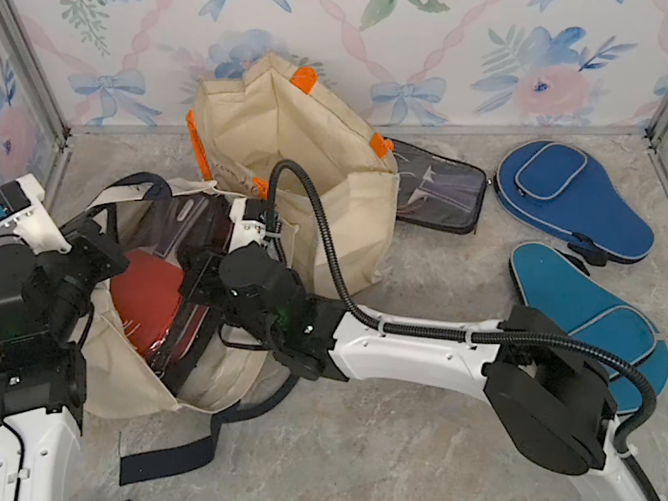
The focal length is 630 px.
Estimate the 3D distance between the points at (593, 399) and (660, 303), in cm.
53.9
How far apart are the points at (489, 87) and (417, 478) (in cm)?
70.8
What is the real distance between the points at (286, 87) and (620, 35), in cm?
60.0
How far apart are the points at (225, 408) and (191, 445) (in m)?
0.140
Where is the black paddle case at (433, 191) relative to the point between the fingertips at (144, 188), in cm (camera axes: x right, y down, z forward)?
40.7, 0.0, 36.1
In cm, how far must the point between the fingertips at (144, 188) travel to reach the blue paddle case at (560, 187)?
70.9
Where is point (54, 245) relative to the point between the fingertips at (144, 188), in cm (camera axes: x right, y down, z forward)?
-6.7, 5.9, -9.3
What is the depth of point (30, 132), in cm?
118.0
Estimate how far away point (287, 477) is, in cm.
83.6
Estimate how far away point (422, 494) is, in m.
0.821
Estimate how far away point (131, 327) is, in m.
0.747
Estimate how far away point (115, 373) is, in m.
0.763
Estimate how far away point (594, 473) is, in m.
0.542
